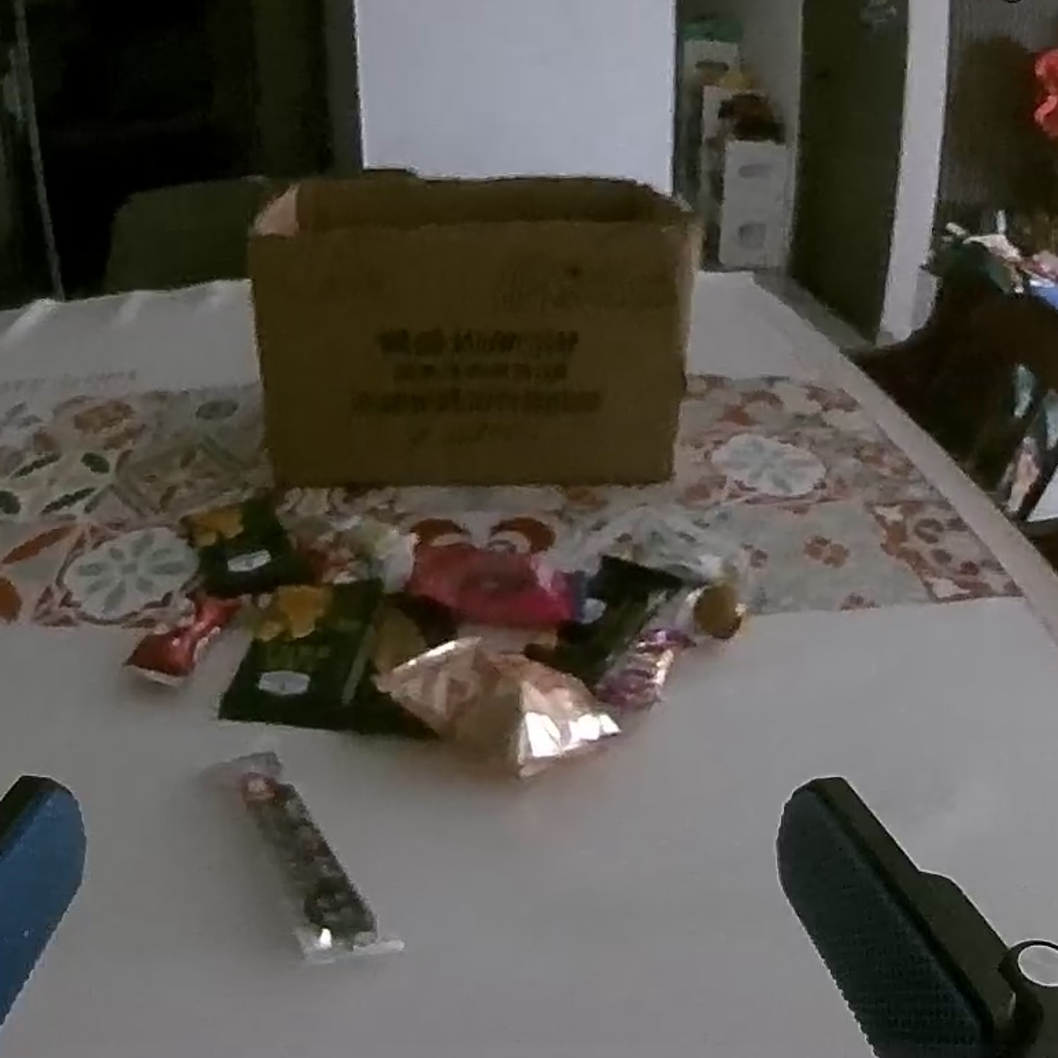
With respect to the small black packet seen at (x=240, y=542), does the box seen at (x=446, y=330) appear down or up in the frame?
Up
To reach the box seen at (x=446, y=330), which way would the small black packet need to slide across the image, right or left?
Right
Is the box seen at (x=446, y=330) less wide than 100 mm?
No
